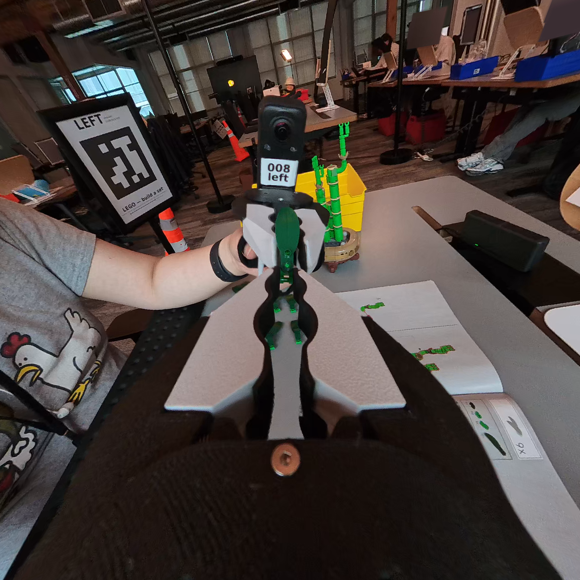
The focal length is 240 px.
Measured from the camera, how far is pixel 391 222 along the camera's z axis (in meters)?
0.58

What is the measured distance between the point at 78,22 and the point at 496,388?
7932mm

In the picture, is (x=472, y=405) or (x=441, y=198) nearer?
(x=472, y=405)

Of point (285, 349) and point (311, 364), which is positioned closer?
point (311, 364)

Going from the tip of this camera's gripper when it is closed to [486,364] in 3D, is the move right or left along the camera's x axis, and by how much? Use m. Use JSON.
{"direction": "right", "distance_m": 0.230}

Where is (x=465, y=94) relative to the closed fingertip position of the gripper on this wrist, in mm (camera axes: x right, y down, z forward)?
(1549, -1716, 1998)

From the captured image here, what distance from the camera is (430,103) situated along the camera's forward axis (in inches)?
127.06

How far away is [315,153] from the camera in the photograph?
3.56 meters

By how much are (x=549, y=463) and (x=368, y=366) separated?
0.28 m

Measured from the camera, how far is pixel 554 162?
1.75 meters

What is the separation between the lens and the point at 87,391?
1.212 feet

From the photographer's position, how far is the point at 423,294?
396mm

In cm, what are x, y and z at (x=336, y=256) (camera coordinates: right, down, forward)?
(8.6, -6.2, 45.4)

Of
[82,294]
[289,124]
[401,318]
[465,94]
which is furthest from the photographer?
[465,94]

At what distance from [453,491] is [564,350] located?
1.265ft

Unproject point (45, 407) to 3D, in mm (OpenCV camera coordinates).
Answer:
(-323, 155, 322)

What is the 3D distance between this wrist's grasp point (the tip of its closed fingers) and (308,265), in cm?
1.6

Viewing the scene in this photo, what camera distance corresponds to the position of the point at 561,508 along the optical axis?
19.6 cm

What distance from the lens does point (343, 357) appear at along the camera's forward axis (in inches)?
3.06

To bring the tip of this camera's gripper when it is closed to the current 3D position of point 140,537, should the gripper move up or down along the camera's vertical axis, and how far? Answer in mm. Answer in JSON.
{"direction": "down", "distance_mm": 54}

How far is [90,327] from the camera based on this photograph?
0.41 meters

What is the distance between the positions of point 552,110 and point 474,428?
9.186ft

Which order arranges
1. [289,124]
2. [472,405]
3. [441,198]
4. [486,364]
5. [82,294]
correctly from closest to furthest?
[289,124] → [472,405] → [486,364] → [82,294] → [441,198]

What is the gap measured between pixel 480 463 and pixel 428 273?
43.3cm

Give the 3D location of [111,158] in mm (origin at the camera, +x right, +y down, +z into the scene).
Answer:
(-494, -364, 673)

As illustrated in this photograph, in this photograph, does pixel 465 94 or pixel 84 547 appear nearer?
pixel 84 547

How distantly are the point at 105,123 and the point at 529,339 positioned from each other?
99.6 cm
